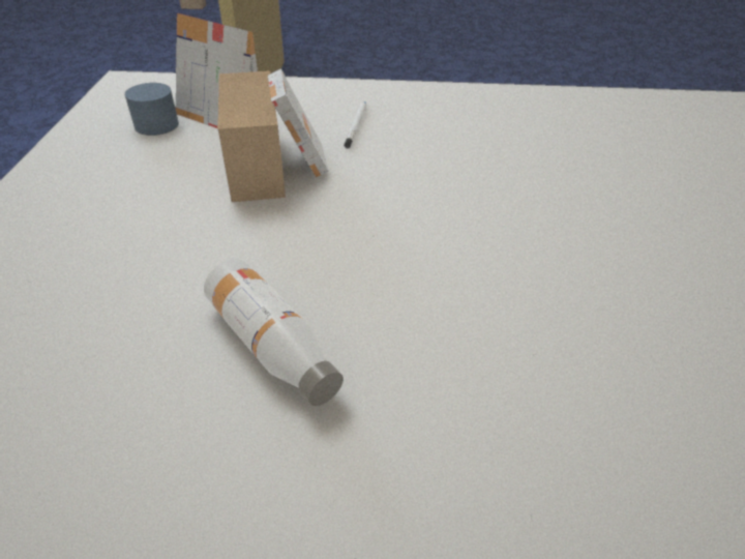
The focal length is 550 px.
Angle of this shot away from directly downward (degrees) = 48
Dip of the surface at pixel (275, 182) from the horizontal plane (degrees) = 90
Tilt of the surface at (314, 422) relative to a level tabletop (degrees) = 0
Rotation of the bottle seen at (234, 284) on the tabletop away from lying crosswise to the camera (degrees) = 51
